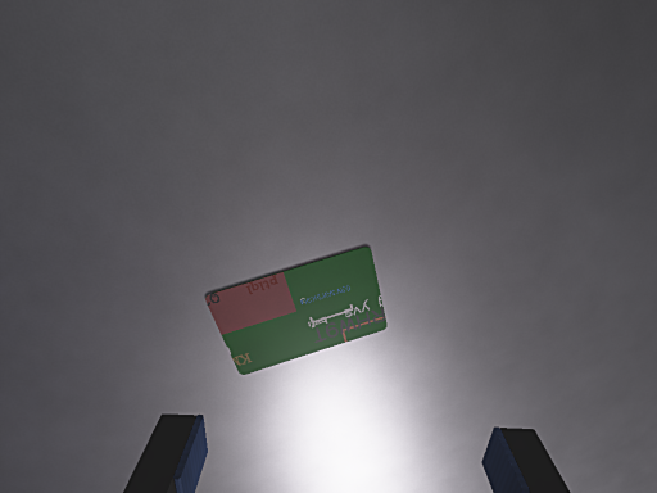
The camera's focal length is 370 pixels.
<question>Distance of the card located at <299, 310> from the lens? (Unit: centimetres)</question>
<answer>About 19.4 cm from the camera.</answer>
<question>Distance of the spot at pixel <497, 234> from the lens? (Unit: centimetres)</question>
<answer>About 20.0 cm from the camera.</answer>
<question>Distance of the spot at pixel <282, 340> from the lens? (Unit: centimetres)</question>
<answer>About 20.0 cm from the camera.</answer>
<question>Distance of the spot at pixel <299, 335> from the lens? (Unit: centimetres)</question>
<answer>About 20.1 cm from the camera.</answer>
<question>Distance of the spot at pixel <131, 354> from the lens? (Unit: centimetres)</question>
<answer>About 18.8 cm from the camera.</answer>
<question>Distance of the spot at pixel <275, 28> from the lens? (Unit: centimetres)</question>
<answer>About 14.3 cm from the camera.</answer>
